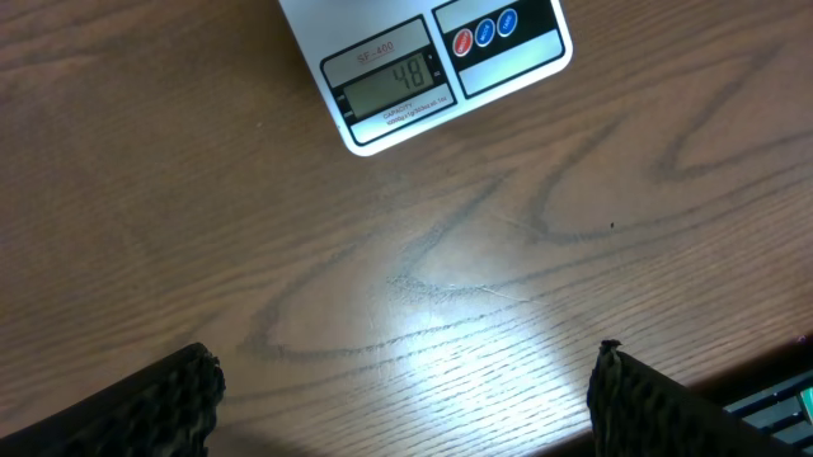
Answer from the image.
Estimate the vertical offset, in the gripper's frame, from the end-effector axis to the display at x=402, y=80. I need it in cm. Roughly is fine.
4 centimeters up.

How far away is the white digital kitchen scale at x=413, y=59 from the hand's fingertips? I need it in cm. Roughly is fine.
Around 20 centimeters.

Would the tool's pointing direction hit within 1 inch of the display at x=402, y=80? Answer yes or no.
No.

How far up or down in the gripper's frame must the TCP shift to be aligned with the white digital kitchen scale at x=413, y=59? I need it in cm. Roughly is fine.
6 centimeters up.

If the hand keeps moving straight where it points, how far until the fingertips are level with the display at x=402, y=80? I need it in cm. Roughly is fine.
Around 19 centimeters.

